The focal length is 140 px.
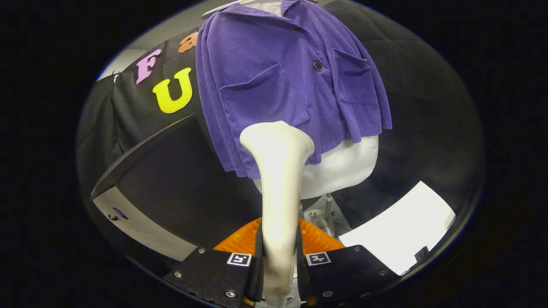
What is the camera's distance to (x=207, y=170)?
12.82 inches

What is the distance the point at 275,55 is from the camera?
19.3cm

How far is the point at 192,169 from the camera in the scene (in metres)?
0.26

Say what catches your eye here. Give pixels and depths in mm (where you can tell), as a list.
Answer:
- purple jacket [278,77]: 215 mm
- white sheet [402,231]
- white mannequin torso [346,167]: 336 mm
- dark counter [406,179]
- metal pole [328,205]
- garment steamer [278,171]: 126 mm

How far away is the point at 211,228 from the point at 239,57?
392 mm

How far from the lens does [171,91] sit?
0.60m

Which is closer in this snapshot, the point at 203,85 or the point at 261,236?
the point at 261,236

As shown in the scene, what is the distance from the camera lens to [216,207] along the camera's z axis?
296 mm

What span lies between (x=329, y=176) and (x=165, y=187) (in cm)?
35.6

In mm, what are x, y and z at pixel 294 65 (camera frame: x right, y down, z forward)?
(34, -205, 206)

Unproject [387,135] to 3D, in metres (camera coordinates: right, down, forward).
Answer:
(0.605, -0.150, 0.580)

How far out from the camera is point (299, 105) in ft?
0.81

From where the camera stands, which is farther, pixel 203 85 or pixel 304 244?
pixel 203 85

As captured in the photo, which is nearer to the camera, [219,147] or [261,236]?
[261,236]

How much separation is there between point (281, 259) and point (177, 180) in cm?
21.1

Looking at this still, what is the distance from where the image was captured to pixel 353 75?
21.2 centimetres

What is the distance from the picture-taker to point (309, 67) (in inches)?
7.97

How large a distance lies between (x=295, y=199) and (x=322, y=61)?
0.928ft
